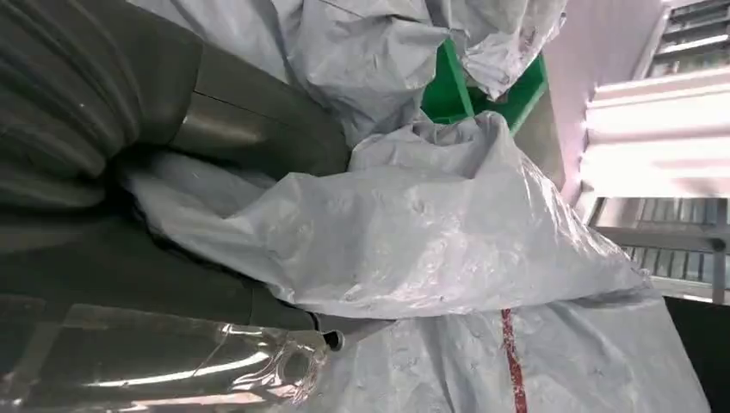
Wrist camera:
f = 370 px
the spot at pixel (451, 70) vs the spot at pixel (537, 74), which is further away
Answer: the spot at pixel (537, 74)
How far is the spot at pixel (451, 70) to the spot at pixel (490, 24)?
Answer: 7.4 centimetres
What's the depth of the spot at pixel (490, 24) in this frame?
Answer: 44.3 centimetres
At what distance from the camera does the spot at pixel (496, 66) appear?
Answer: 46.3 centimetres
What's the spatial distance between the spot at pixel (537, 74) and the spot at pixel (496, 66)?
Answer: 23.2 centimetres
